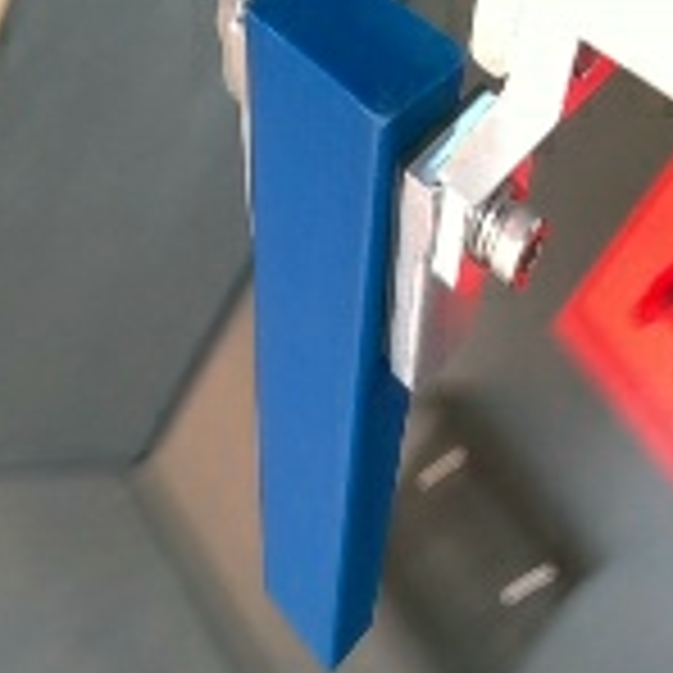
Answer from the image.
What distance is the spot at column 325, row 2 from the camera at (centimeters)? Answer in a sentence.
The camera sees the spot at column 325, row 2 at a depth of 12.6 cm.
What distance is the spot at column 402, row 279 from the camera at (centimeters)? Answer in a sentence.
The camera sees the spot at column 402, row 279 at a depth of 12.4 cm.
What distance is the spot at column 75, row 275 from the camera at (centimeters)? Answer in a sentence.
The camera sees the spot at column 75, row 275 at a depth of 53.6 cm.
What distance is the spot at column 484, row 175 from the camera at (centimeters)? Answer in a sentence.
The camera sees the spot at column 484, row 175 at a depth of 11.0 cm.
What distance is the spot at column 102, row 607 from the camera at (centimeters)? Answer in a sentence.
The camera sees the spot at column 102, row 607 at a depth of 53.8 cm.
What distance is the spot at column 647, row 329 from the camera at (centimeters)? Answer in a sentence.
The camera sees the spot at column 647, row 329 at a depth of 36.5 cm.
